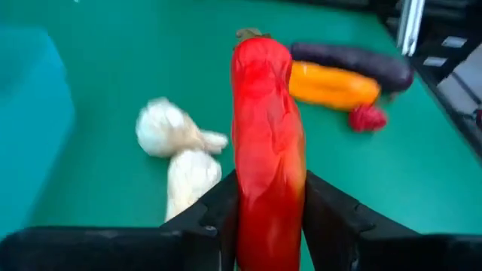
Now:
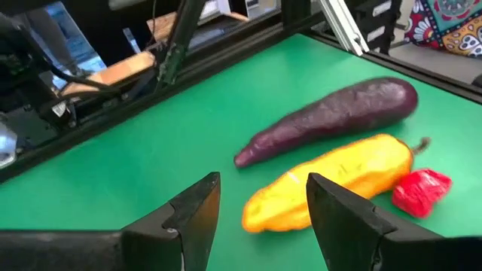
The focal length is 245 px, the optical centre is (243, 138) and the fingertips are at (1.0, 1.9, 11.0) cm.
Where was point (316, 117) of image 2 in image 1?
[342, 52]
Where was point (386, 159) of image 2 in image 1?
[362, 86]
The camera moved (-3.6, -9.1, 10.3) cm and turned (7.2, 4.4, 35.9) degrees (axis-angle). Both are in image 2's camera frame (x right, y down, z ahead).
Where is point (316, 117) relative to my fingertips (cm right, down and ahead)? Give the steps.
Same point in image 1: (342, 52)
Lens distortion: small
Without the rotation = (342, 52) rotated by (-7.2, -4.4, -35.9) degrees = (263, 52)
Parallax in y = 52 - 117 = -65 px
Pixels from centre = 52 - 138 = -86 px
Depth = (focal length × move down - pixels from centre × move ahead) / parallax = (245 × (-9.1) - (-86) × 10.3) / (-65) = (-2229.5 - (-885.8)) / (-65) = -1343.7 / (-65) = 20.7 cm
Right of the camera = (x - centre x) × depth / focal length = (316 - 243) × 20.7 / 245 = 6.2 cm
Down from the camera = (y - centre y) × depth / focal length = (117 - 138) × 20.7 / 245 = -1.8 cm
Offset = (right, down, depth) - fingertips = (6.2, -1.8, 20.7) - (1.0, 1.9, 11.0) = (5.2, -3.7, 9.7) cm
Between the fingers? no
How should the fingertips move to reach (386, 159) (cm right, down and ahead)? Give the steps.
Same point in image 1: (362, 86)
Lens distortion: small
Without the rotation = (362, 86) rotated by (-7.2, -4.4, -35.9) degrees = (297, 66)
Parallax in y = 66 - 159 = -93 px
Pixels from centre = 66 - 138 = -72 px
Depth = (focal length × move down - pixels from centre × move ahead) / parallax = (245 × (-9.1) - (-72) × 10.3) / (-93) = (-2229.5 - (-741.6)) / (-93) = -1487.9 / (-93) = 16.0 cm
Right of the camera ≈ 9.5 cm
Down from the camera ≈ 1.4 cm
Offset = (right, down, depth) - fingertips = (9.5, 1.4, 16.0) - (1.0, 1.9, 11.0) = (8.5, -0.5, 5.0) cm
Between the fingers? no
